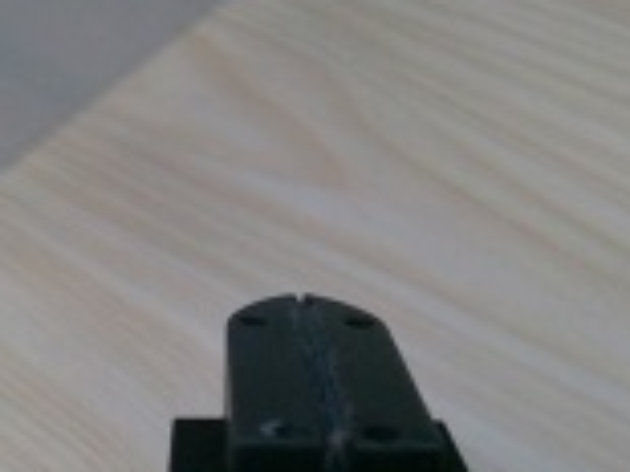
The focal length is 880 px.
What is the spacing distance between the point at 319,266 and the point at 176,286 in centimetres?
2.9

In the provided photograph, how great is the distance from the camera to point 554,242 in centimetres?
18.7

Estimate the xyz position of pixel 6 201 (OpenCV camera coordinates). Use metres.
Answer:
(-0.068, -0.008, 0.189)

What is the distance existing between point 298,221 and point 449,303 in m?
0.04

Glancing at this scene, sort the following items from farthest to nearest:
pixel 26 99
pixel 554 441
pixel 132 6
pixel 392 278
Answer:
1. pixel 132 6
2. pixel 26 99
3. pixel 392 278
4. pixel 554 441

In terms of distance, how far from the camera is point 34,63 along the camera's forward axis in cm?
21.7

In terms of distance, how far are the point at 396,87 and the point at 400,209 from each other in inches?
1.47

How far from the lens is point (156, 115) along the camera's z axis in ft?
0.68

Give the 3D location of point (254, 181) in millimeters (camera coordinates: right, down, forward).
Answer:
(-14, -12, 195)

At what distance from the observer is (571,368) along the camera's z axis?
16.9cm

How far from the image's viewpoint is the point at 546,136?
0.20 meters

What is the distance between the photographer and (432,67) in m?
0.22

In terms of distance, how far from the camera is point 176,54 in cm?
21.9

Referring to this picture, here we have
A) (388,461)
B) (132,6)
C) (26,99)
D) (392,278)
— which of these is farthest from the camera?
(132,6)

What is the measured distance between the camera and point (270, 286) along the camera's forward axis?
0.585ft

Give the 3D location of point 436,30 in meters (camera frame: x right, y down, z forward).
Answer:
(0.029, -0.050, 0.227)

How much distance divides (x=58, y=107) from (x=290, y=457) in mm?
151

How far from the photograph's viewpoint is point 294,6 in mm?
232

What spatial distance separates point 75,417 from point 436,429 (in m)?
0.10

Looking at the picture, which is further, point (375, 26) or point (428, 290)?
point (375, 26)

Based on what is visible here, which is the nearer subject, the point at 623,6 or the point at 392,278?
the point at 392,278

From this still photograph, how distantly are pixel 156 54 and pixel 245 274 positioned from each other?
2.79 inches

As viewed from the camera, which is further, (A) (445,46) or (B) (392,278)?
(A) (445,46)
